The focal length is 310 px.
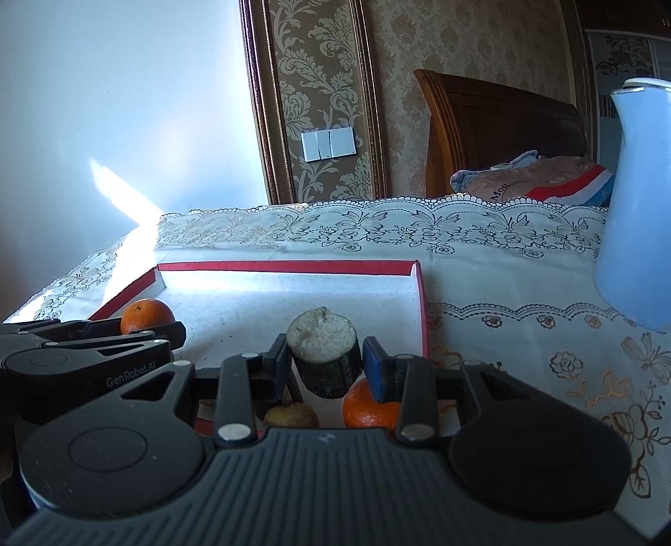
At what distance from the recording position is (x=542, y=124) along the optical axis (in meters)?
1.336

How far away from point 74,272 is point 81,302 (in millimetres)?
204

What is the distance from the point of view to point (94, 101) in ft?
2.033

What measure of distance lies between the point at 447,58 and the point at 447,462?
1437mm

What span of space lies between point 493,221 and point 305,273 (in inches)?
12.53

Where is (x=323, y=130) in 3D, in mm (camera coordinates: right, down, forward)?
(-9, -411, 886)

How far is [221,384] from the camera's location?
0.078 meters

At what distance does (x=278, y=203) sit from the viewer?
892 millimetres

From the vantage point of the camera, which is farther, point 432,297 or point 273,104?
point 273,104

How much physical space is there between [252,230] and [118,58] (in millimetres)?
720

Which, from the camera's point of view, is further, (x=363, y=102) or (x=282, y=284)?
(x=363, y=102)

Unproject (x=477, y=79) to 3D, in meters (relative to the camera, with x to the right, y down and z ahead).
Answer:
(0.705, -0.874, 1.145)

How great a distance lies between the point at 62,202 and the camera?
0.672 meters

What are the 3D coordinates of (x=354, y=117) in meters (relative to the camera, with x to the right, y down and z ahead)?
(0.088, -0.472, 0.915)

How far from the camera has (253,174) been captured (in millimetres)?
885

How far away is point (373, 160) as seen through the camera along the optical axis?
3.281ft

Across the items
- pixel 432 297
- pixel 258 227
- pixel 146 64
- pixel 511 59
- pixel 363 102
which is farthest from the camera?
pixel 511 59

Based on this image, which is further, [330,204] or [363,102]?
[363,102]

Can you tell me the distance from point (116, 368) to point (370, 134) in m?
1.006

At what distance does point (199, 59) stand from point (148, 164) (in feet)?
1.127

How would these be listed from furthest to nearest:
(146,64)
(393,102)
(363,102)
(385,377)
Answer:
(393,102) > (363,102) > (146,64) > (385,377)

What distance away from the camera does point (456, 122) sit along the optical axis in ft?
3.320

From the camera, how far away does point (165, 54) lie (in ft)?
2.158
